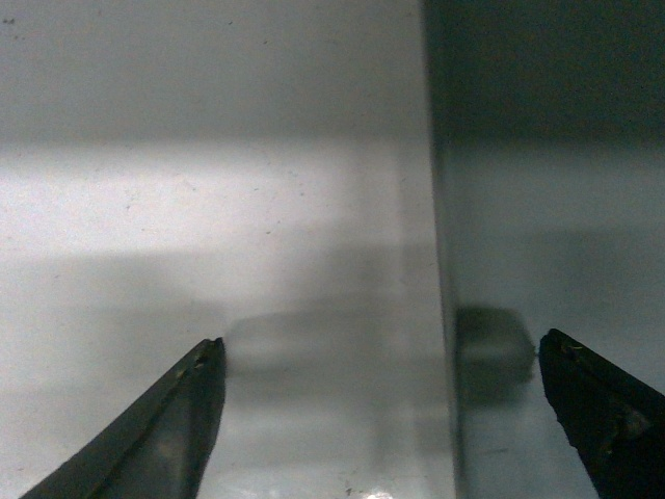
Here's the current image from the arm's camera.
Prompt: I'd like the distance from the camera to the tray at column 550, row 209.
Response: That's 0.107 m.

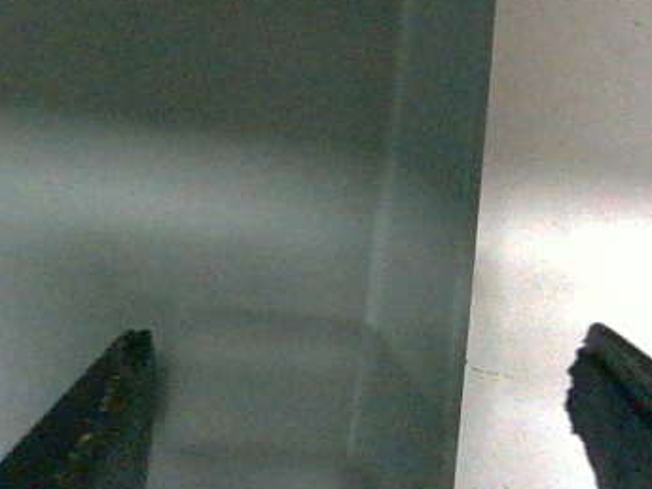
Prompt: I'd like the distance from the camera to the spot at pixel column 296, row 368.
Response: That's 0.107 m.

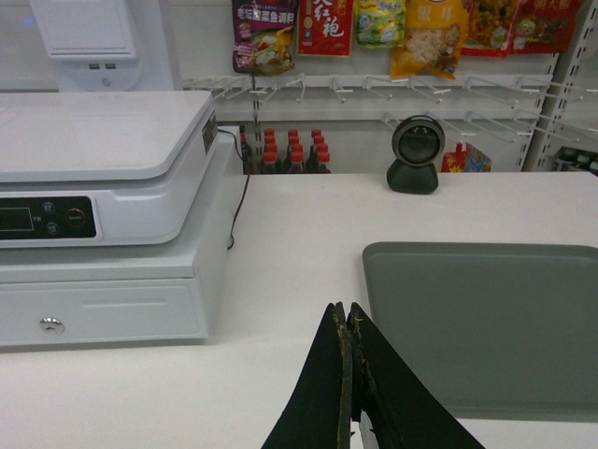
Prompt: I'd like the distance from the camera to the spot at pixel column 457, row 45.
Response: That's 0.997 m.

